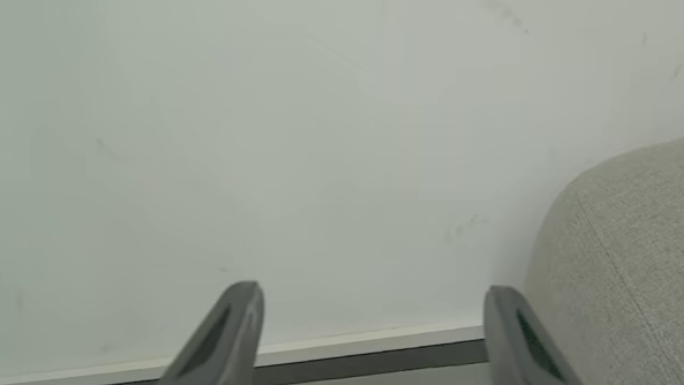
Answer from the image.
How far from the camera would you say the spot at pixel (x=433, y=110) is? 578 mm
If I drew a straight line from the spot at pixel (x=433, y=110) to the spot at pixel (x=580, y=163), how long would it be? 168 mm
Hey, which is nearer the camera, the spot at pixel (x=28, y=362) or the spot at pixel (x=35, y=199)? the spot at pixel (x=35, y=199)
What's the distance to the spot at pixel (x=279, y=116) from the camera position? 597 mm
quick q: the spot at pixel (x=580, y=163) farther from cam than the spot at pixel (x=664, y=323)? yes
